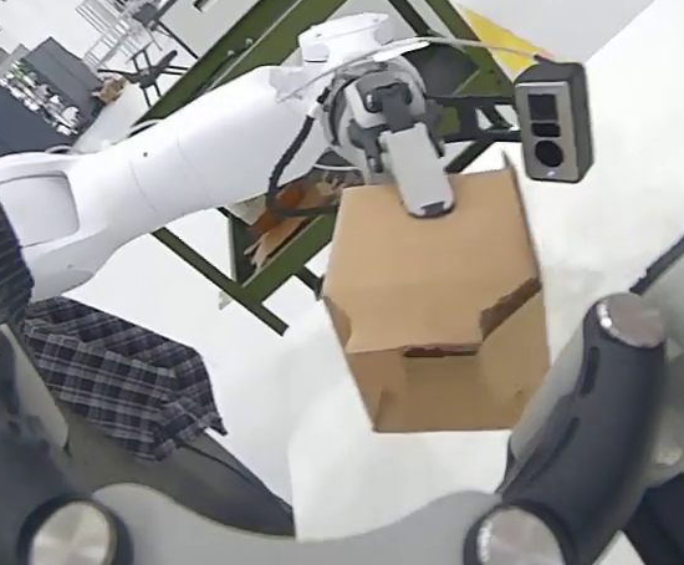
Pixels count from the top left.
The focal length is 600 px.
**Question:** the carton at (444, 295) or the spot at (304, 477) nearer to camera
Reply in plain English.
**Answer:** The carton at (444, 295), it seems.

**Question:** I need the actual distance from the spot at (71, 230) to the carton at (444, 295), not the on-screen one. Measure in centimetres. Reply in plain English.
**Answer:** approx 33.1 cm

**Question:** Judging from the image, how far is the spot at (662, 402) from the spot at (605, 191)? Measure in centimetres. Reply in plain English.
**Answer:** Estimated: 45.5 cm.

**Question:** Now find how far the spot at (228, 332) is from the spot at (654, 520). Measure in centimetres. Reply in plain English.
**Answer:** roughly 207.4 cm

**Question:** Pick the nearer of the spot at (662, 402) and the spot at (605, 191). Reply in plain English.
**Answer:** the spot at (662, 402)

**Question:** what's the gap in depth from the spot at (71, 230) to the spot at (228, 332)
Measure in centimetres. Reply in plain English.
**Answer:** Around 166.0 cm, I think.

**Question:** Not the pixel distance, the real one: how far is the spot at (304, 477) from the spot at (69, 10)? Measure in centimetres. Reply in plain English.
**Answer:** About 589.2 cm apart.

